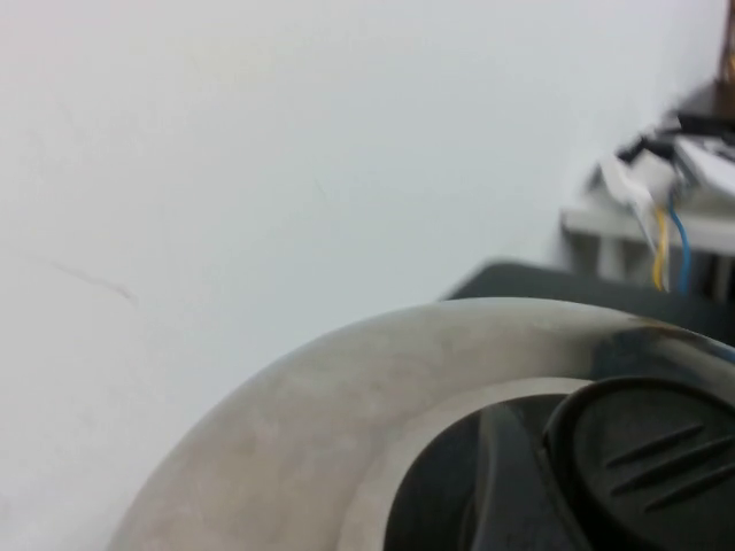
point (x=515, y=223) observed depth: 0.819 m
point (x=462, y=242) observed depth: 0.742 m
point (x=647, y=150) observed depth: 0.958 m
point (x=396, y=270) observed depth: 0.666 m
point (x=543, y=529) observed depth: 0.076 m
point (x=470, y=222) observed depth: 0.745 m
